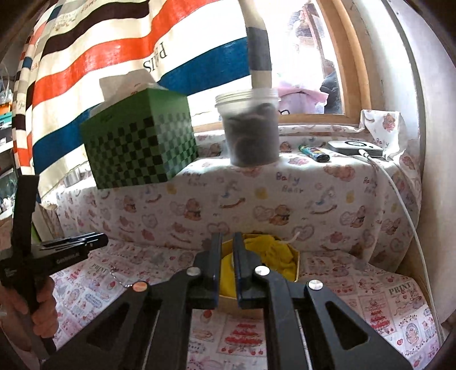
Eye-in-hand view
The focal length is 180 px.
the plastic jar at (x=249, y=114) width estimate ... 7.6 cm
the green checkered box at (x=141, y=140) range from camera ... 20.8 cm
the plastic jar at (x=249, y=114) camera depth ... 20.8 cm
